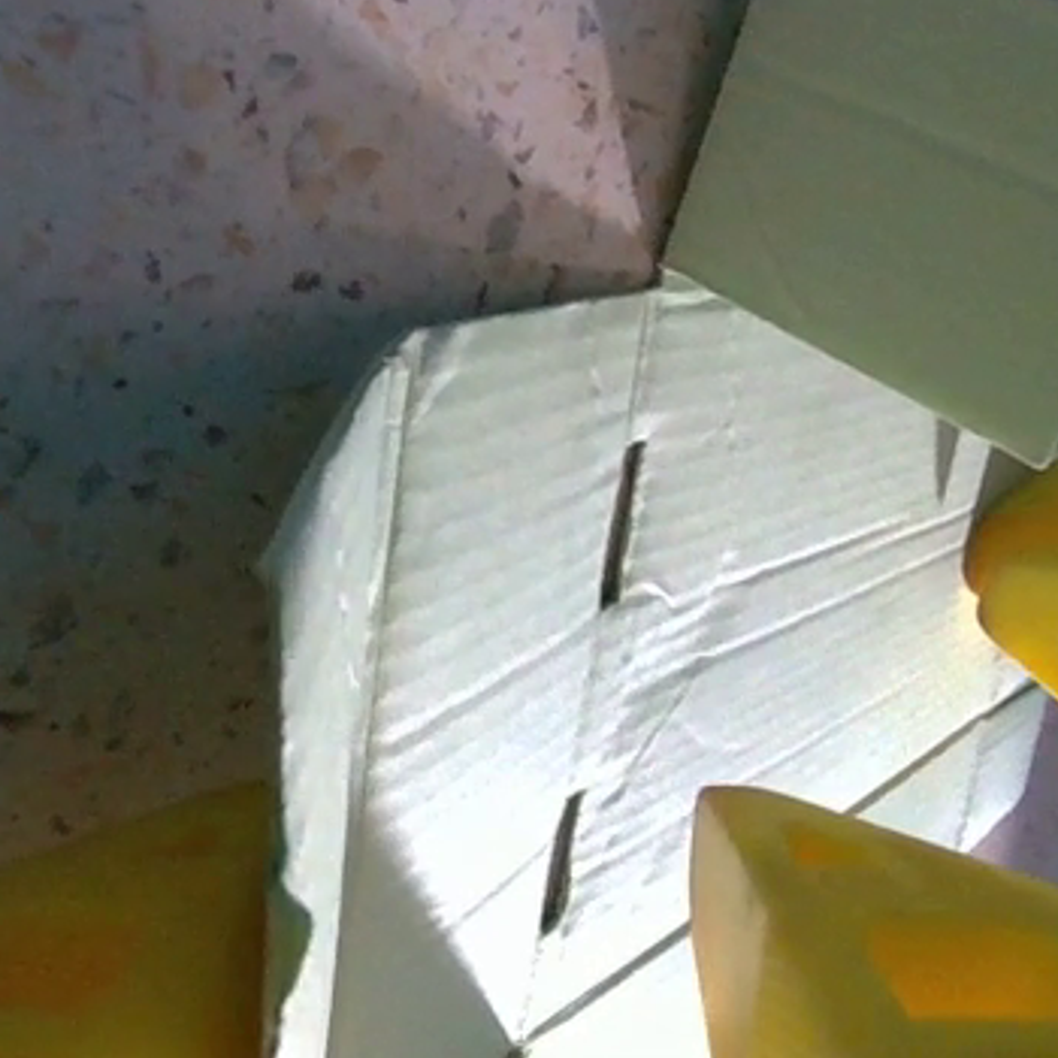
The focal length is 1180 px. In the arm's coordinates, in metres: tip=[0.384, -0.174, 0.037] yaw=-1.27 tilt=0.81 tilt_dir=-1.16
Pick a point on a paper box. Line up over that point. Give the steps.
Paper box: at (618, 554)
Spot straight below the gripper: (330, 728)
Error right in the picture ≈ 0.043 m
Error up in the picture ≈ 0.001 m
Picture right, in the arm's axes = (cos(yaw), sin(yaw)) = (cos(-1.27), sin(-1.27)) = (0.296, -0.955)
Picture up, in the arm's axes = (-sin(yaw), cos(yaw)) = (0.955, 0.296)
Move = error right · picture right + error up · picture up = 0.043 · (0.296, -0.955) + 0.001 · (0.955, 0.296) = (0.014, -0.041) m
Goal = tip + move = (0.384, -0.174) + (0.014, -0.041) = (0.398, -0.215) m
Length of the move = √(0.014² + (-0.041)²) = 0.043 m
Lined up already (within 0.02 m)? 0.043 ≥ 0.02, so no
